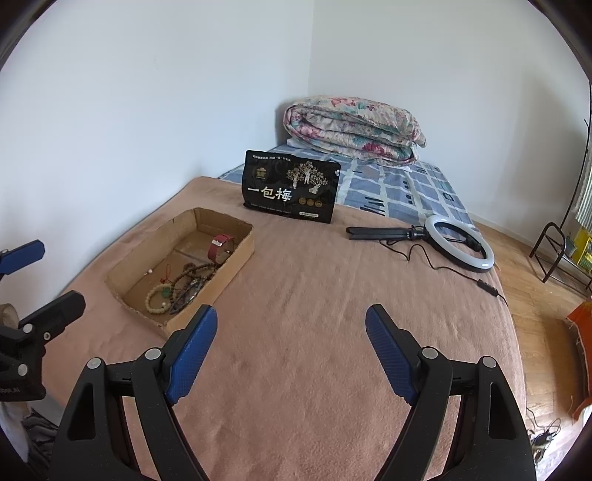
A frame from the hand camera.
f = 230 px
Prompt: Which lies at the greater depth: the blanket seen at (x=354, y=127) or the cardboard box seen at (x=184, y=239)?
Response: the blanket

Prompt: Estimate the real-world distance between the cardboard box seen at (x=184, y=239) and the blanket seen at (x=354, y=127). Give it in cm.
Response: 98 cm

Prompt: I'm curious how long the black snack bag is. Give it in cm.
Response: 24 cm

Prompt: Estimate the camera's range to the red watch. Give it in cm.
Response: 39 cm

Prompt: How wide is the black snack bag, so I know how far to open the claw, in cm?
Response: 15 cm

